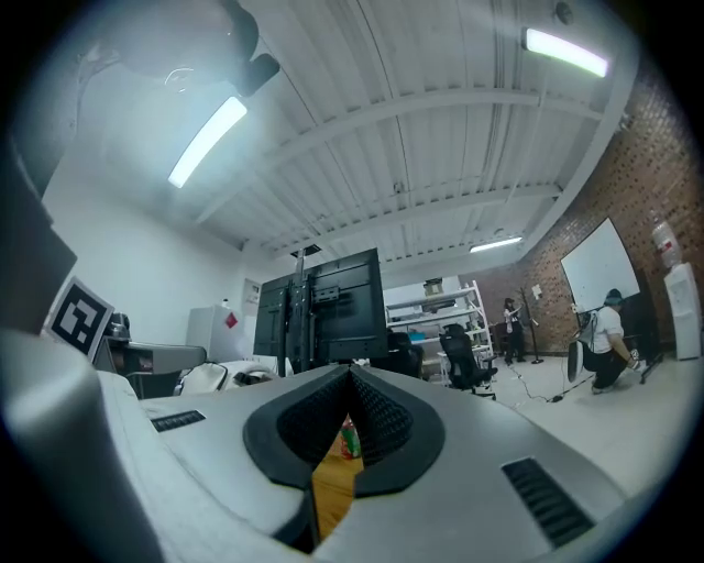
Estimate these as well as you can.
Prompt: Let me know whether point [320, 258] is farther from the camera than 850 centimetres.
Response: Nope.

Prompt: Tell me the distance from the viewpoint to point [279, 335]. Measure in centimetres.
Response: 110.6 centimetres.

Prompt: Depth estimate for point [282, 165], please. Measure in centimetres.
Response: 171.9 centimetres.

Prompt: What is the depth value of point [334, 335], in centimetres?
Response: 106.9 centimetres.

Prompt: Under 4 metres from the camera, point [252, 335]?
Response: Yep.

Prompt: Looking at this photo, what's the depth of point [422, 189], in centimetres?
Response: 220.1 centimetres.

